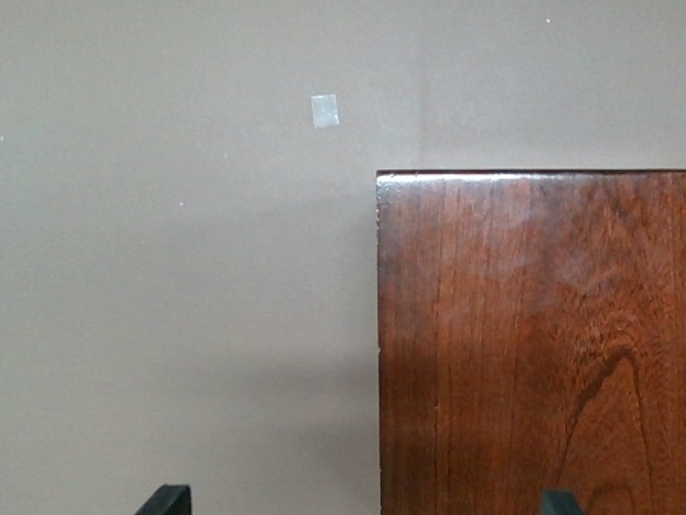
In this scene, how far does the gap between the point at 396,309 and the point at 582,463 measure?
159 millimetres

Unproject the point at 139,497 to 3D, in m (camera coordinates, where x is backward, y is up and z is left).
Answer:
(-0.628, -0.249, 0.209)

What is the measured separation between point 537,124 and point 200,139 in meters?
0.328

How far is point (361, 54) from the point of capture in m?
0.577

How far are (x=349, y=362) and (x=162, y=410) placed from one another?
0.198 metres

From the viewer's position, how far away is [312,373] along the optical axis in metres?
0.600

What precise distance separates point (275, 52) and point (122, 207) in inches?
8.41

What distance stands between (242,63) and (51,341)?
0.339 m

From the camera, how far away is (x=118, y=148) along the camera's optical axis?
1.996 ft

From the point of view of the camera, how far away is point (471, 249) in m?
0.369

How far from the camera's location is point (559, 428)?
368 millimetres

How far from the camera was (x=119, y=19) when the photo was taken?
1.971 ft

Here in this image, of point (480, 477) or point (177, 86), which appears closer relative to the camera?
point (480, 477)

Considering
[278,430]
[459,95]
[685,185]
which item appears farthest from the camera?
[278,430]

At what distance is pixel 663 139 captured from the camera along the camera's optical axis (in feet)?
1.803

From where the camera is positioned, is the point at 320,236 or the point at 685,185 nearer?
the point at 685,185

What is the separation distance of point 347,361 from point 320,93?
26.4 cm

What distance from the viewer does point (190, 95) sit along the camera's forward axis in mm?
597

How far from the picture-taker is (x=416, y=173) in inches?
14.84

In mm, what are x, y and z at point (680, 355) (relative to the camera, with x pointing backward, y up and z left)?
(-357, -63, -217)

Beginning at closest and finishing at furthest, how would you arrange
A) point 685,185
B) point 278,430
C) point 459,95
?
point 685,185
point 459,95
point 278,430

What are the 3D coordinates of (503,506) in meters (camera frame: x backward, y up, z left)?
(-0.375, -0.164, -0.106)

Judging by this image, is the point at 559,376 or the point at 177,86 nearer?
the point at 559,376
